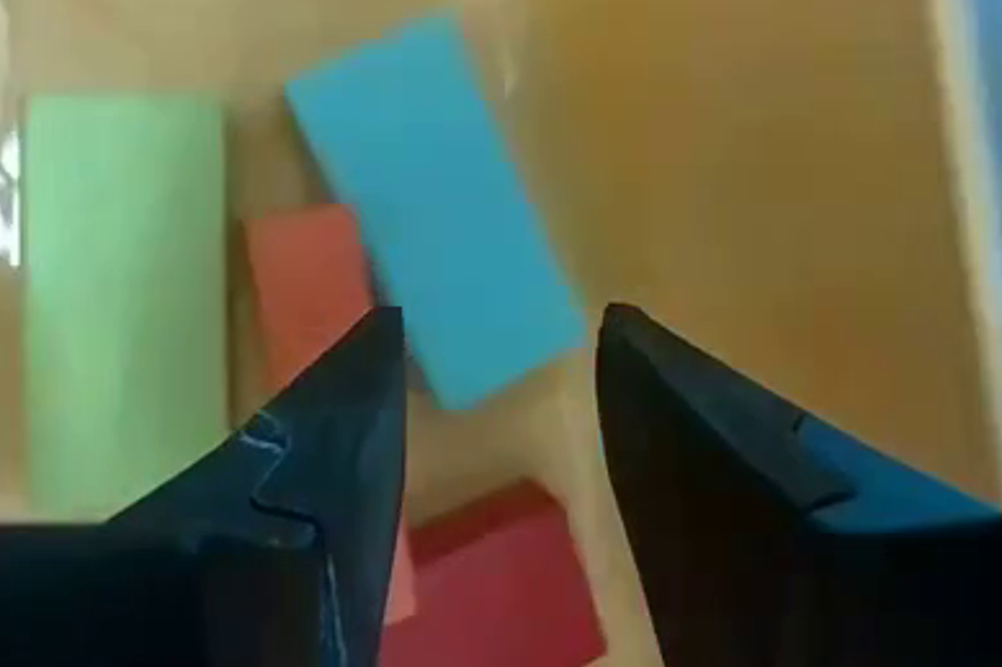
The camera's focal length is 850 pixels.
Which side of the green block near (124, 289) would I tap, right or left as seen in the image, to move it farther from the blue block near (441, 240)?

right

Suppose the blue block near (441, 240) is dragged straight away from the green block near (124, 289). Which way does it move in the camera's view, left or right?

right

